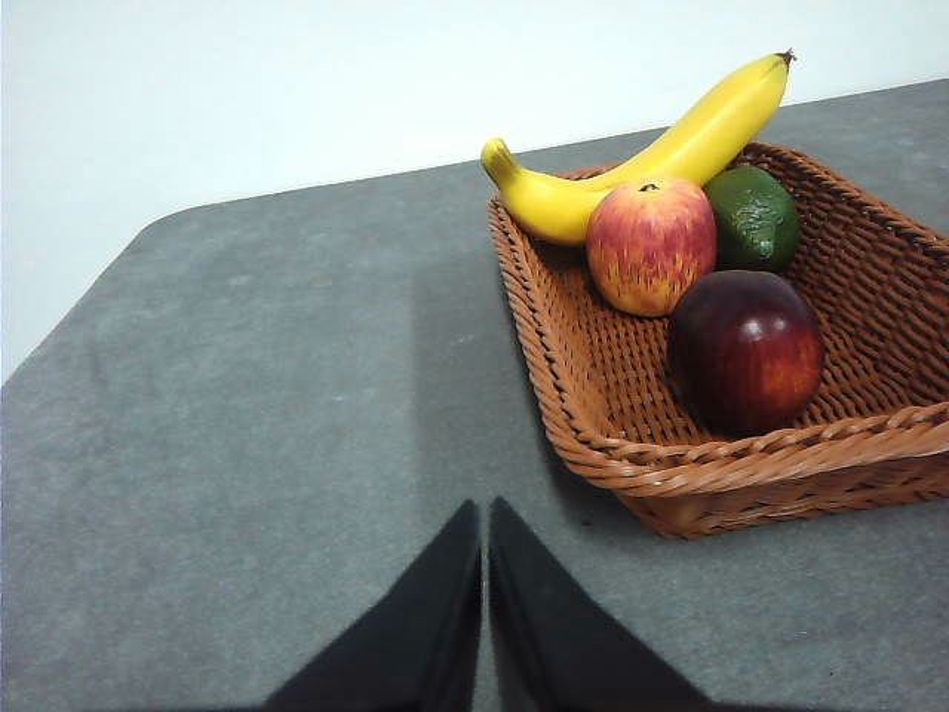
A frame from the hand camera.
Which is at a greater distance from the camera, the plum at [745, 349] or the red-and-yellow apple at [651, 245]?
The red-and-yellow apple is more distant.
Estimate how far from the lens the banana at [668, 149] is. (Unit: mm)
The depth is 406 millimeters.
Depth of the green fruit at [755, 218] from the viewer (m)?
Close to 0.367 meters.
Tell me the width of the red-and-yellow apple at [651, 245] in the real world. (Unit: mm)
I'd estimate 68 millimeters.
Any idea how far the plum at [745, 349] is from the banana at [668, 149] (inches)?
Somewhere around 7.4 inches.
